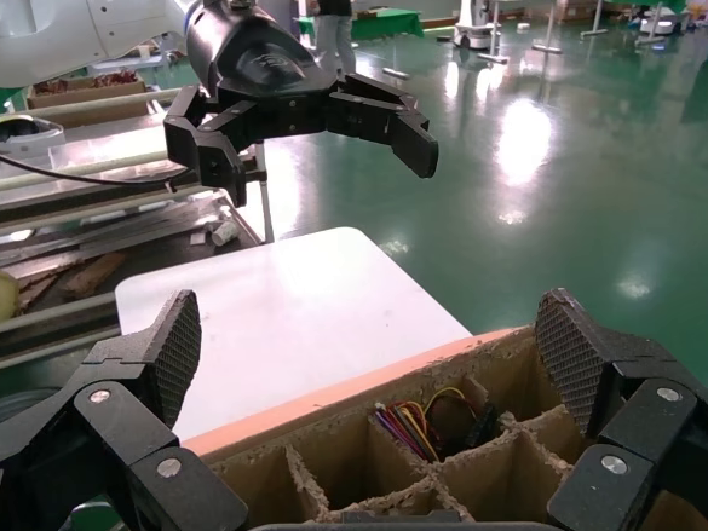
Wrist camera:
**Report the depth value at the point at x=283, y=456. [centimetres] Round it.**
41 cm

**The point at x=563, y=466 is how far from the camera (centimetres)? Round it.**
39 cm

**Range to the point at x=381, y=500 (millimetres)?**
372 mm

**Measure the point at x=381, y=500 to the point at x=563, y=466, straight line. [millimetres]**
137 mm

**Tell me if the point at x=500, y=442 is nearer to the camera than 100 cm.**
Yes

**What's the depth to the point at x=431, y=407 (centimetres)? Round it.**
47 cm

